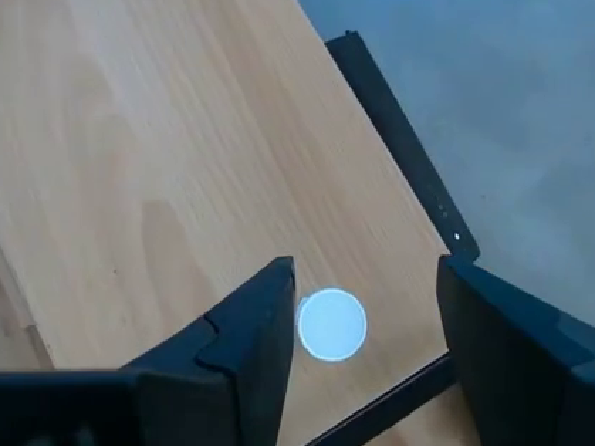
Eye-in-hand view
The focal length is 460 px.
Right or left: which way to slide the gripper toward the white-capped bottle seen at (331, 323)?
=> Left, that's it.
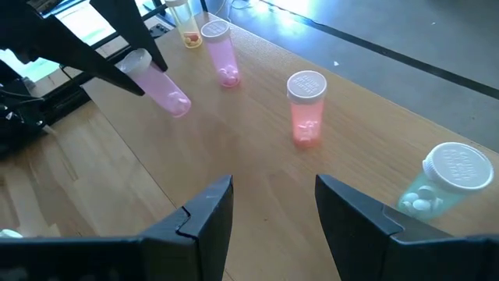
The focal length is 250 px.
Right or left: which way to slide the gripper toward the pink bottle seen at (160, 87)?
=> Left, that's it.
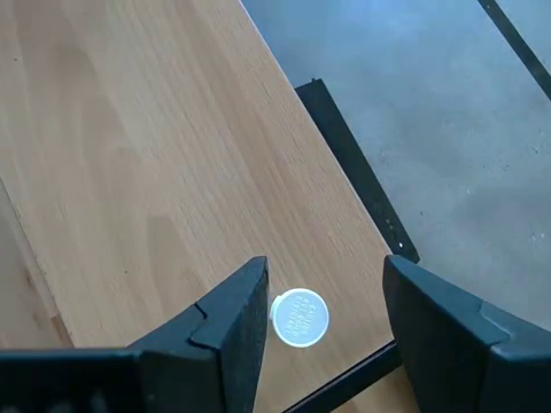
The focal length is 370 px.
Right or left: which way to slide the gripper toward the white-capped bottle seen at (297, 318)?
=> Left, that's it.
